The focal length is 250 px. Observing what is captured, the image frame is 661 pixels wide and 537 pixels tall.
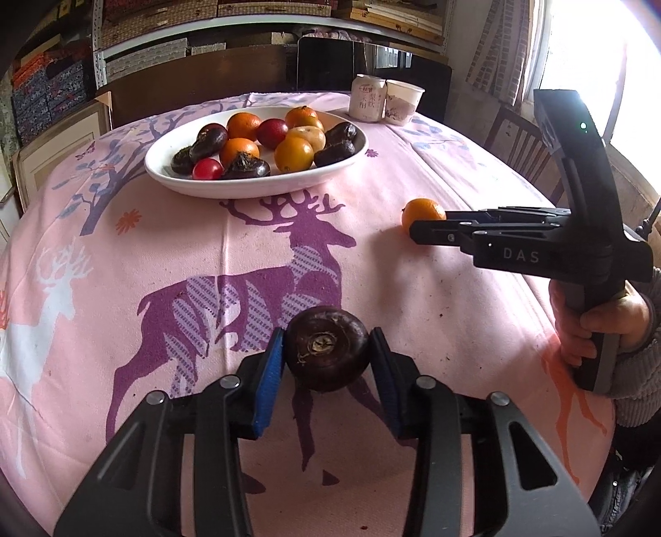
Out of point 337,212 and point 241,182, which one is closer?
point 241,182

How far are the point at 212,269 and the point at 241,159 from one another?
9.4 centimetres

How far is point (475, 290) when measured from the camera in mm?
172

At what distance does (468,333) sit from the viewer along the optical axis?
0.148m

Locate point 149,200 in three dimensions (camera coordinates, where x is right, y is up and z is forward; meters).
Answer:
(-0.181, 0.072, 0.206)

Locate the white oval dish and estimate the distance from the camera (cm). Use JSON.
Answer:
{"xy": [264, 188], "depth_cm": 18.2}

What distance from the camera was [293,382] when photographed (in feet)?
0.403

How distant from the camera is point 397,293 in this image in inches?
6.57

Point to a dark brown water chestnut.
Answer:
(327, 353)

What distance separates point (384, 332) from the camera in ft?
0.481

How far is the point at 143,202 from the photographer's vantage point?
0.204 meters

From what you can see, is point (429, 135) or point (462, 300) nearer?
point (462, 300)

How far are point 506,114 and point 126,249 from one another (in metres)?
1.073

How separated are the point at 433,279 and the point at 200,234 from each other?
7.23 inches

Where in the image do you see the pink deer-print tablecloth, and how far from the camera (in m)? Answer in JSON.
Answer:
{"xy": [248, 231], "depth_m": 0.190}

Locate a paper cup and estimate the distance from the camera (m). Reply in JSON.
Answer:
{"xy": [403, 101], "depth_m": 0.372}

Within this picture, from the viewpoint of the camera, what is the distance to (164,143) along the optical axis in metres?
0.239

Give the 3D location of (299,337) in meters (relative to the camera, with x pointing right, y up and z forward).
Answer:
(-0.012, -0.029, 0.110)

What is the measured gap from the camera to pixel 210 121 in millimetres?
295

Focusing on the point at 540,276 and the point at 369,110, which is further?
the point at 369,110

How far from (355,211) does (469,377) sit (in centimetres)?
16.2

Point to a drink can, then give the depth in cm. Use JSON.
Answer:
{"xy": [366, 98], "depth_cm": 37.3}
